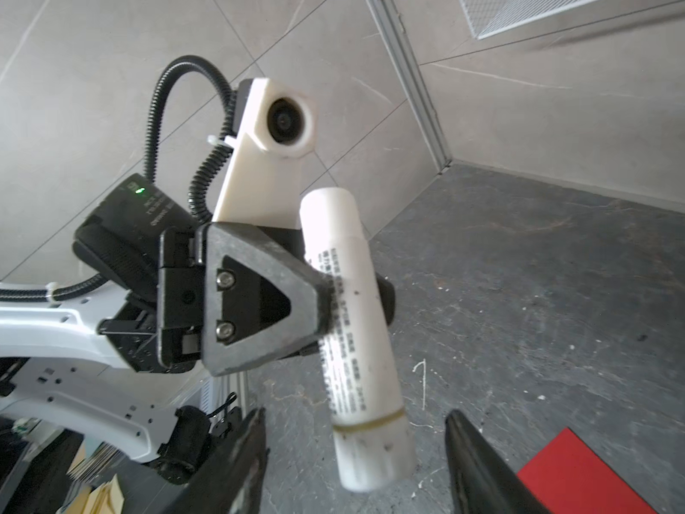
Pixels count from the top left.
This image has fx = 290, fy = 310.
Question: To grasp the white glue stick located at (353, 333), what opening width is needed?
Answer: 23 millimeters

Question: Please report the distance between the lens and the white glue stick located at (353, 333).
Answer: 92 millimeters

